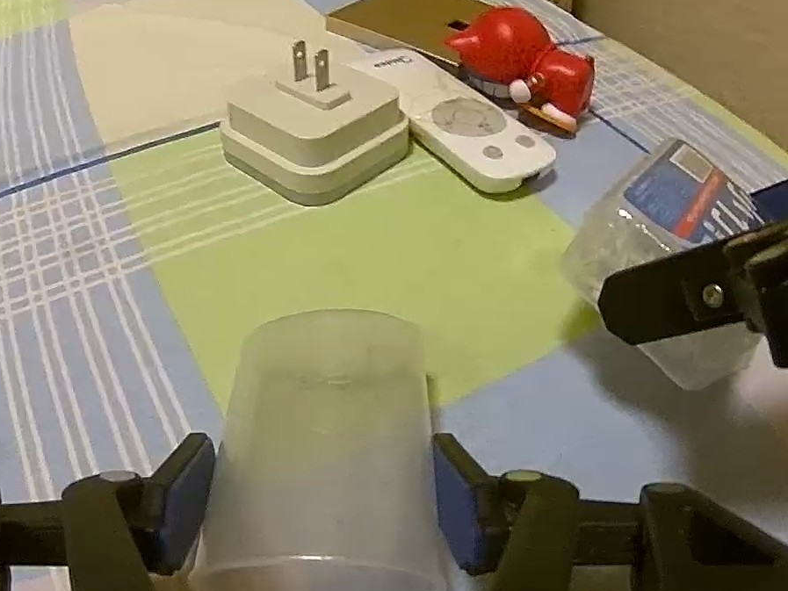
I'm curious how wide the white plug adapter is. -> 7.0 cm
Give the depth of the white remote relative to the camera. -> 25.9 cm
